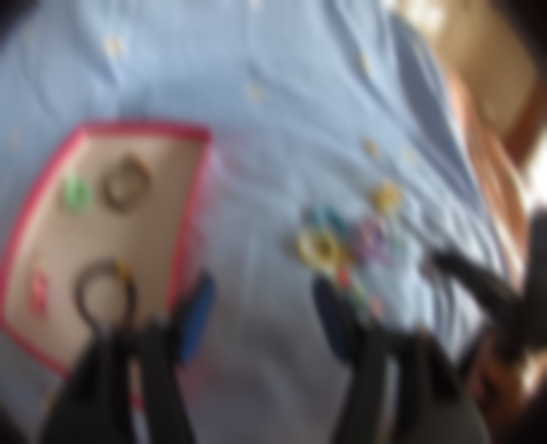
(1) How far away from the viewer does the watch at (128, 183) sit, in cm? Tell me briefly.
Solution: About 19.8 cm from the camera.
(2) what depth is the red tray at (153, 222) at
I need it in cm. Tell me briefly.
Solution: 18.2 cm.
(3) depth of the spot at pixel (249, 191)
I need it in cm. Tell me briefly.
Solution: Approximately 22.2 cm.
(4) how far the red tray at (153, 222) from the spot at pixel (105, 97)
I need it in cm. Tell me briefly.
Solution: 33.1 cm
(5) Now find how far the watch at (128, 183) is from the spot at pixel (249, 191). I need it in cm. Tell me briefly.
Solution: Roughly 13.9 cm.
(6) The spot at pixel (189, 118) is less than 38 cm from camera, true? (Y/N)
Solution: Y.
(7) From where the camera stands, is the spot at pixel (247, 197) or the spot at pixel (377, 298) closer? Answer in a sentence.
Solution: Pretty sure it's the spot at pixel (377, 298).
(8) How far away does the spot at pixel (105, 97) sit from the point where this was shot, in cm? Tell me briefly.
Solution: About 26.6 cm.
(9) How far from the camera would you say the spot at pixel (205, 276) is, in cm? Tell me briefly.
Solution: Approximately 10.9 cm.
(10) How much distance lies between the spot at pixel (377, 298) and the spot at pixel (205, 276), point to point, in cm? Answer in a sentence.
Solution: They're about 16.0 cm apart.
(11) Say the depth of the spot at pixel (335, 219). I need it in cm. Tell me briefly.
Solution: Roughly 22.1 cm.
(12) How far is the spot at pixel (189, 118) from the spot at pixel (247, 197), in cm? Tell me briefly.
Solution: Straight line: 15.6 cm.
